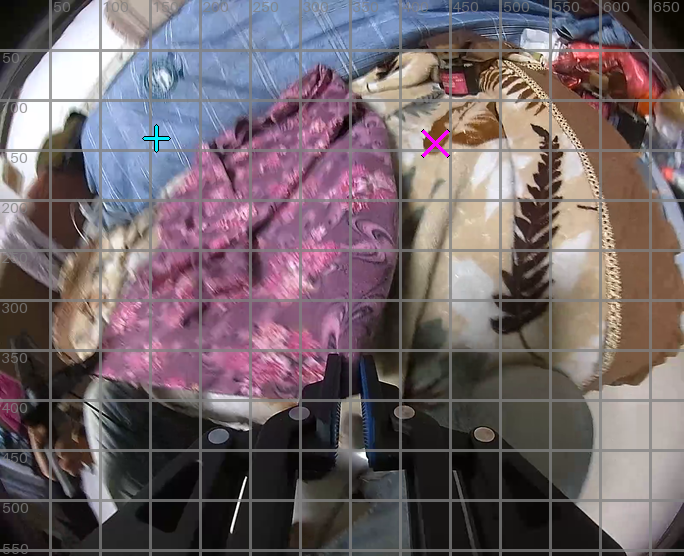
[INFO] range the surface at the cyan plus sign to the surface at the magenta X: 66.1 centimeters
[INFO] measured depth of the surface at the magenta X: 24.8 centimeters
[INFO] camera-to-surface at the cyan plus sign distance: 45.1 centimeters
